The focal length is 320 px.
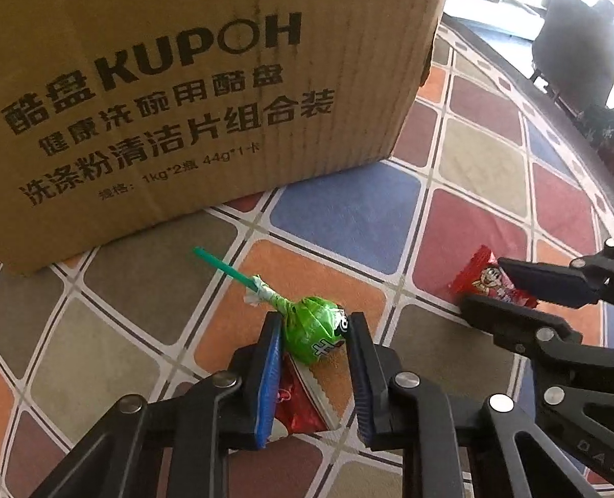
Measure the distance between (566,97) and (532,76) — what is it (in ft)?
0.692

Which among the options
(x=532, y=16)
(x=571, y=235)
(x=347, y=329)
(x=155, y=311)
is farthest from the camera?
(x=532, y=16)

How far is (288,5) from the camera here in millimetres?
72

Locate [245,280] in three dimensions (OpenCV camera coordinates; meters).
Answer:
(-0.027, 0.014, 0.136)

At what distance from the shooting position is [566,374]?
7.1 cm

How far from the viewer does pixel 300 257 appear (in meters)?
0.146

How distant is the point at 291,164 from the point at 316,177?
0.091 ft

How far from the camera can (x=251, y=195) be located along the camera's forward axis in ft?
0.525

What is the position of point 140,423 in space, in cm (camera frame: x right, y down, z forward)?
(-4.0, 4.2, 6.0)

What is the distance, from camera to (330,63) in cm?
9.7

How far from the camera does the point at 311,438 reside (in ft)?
0.364

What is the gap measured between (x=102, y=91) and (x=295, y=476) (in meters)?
0.154

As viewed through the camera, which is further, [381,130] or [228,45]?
[381,130]

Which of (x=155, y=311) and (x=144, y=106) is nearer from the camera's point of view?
(x=144, y=106)

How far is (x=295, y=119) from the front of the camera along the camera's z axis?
117mm

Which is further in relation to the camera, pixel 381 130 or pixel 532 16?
pixel 532 16

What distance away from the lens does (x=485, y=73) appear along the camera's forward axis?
242 mm

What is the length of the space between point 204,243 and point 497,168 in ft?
0.625

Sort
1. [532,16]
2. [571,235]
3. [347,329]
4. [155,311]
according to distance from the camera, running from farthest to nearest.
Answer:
[532,16] → [571,235] → [155,311] → [347,329]

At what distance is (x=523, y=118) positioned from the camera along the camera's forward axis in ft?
0.702

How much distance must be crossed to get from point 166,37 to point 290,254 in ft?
0.347

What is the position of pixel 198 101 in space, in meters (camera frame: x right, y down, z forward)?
(-0.037, -0.049, 0.093)

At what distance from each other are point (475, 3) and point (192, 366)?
260.0 centimetres
